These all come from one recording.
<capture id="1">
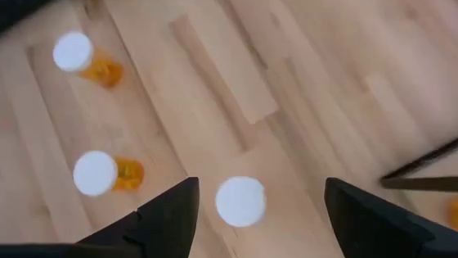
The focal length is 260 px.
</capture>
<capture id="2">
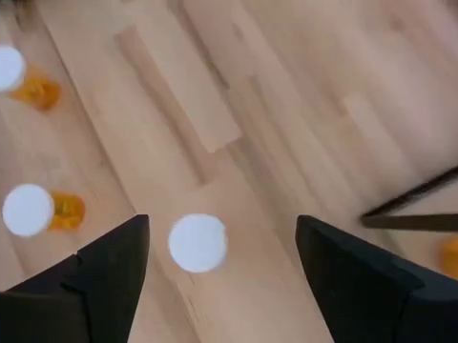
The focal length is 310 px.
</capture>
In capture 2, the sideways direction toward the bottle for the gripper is left.
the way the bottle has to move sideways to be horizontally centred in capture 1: right.
